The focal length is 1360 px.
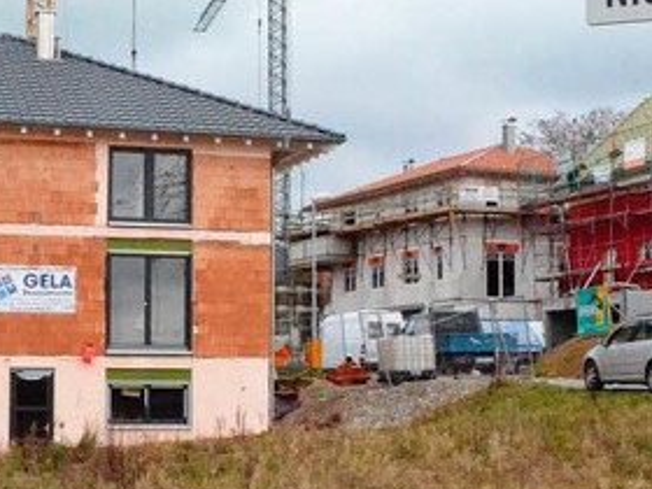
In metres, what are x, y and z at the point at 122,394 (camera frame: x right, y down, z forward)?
(-4.43, 3.27, 29.55)

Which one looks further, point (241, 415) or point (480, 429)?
point (241, 415)

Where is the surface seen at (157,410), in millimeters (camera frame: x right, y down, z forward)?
(-3686, 3636, 29673)

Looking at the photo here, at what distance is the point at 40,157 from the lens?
29333 millimetres

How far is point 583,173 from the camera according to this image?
61.3 metres

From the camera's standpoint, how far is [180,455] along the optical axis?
79.4 ft

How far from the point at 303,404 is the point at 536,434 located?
41.5ft

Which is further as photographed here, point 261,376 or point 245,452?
point 261,376

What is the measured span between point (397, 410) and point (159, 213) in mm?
6860

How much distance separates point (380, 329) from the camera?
5284 cm

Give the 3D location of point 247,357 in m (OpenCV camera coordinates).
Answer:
(-1.73, 2.50, 30.14)

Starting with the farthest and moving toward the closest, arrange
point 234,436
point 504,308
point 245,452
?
point 504,308 → point 234,436 → point 245,452

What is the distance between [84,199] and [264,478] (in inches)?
450

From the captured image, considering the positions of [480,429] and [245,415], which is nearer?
[480,429]

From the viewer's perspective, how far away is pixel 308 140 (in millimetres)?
30496

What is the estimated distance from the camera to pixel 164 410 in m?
29.7

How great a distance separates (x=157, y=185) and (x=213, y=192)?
125cm

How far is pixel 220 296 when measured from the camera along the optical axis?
30098 millimetres

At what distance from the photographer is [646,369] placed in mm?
27526

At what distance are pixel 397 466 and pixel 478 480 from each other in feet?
5.95

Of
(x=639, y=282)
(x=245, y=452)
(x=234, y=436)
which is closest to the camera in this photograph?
(x=245, y=452)

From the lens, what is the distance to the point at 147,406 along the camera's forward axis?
2957 cm

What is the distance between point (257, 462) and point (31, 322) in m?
8.84
